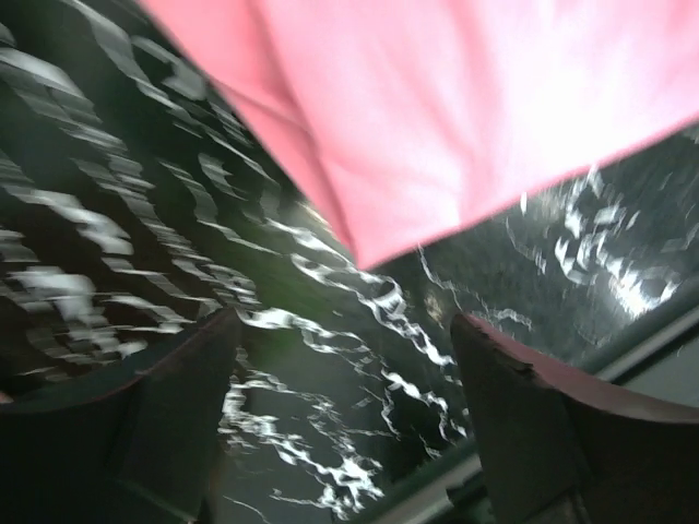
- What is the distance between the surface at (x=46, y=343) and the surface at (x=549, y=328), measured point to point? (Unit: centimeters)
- 35.0cm
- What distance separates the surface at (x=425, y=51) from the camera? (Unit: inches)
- 7.6in
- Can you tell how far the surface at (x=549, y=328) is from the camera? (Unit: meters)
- 0.290m
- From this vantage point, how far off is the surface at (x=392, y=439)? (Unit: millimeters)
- 330mm
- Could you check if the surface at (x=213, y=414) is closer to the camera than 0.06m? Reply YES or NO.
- NO
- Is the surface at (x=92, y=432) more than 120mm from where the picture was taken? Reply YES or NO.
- NO
